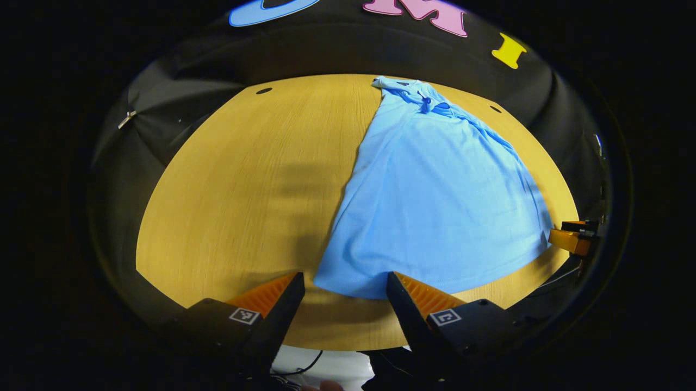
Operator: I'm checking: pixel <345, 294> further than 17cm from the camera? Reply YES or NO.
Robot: NO
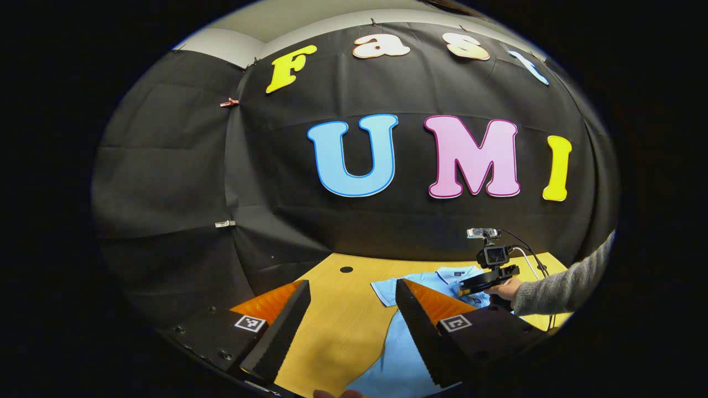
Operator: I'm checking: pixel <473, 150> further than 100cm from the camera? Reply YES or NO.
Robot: NO
